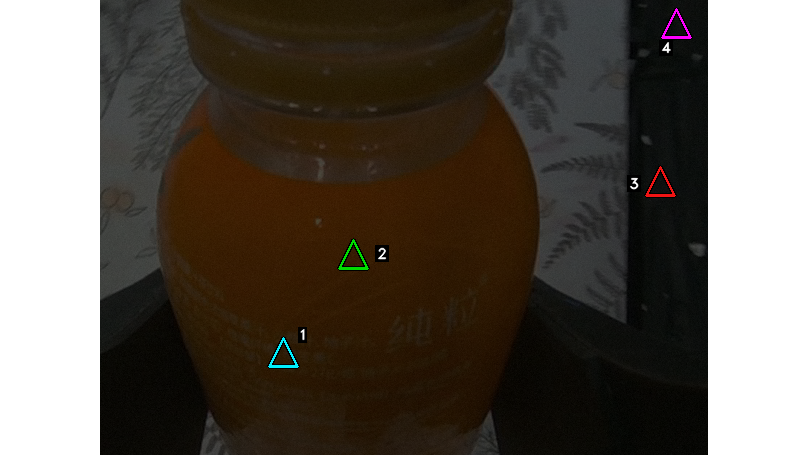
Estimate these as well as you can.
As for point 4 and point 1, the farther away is point 4.
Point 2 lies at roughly 0.068 m from the camera.
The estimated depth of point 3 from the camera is 0.262 m.
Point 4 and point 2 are 0.273 m apart.
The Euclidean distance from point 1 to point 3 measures 0.230 m.
